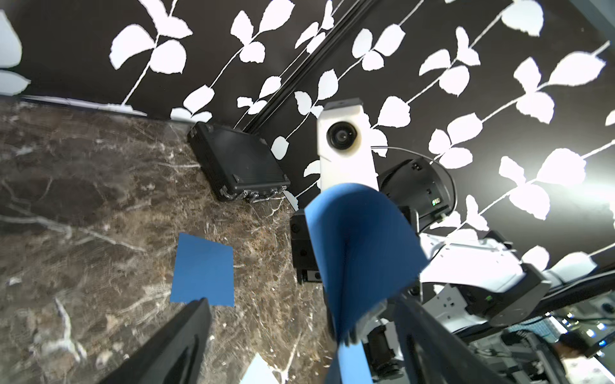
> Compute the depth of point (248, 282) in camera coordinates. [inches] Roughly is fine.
It's about 18 inches away.
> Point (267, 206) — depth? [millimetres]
It's 690 millimetres away.
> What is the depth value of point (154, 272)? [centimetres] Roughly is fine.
34 centimetres from the camera.
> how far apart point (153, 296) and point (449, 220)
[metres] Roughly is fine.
Around 0.81 metres, point to point.
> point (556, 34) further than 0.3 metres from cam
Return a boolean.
true
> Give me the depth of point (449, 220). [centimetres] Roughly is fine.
About 71 centimetres from the camera.
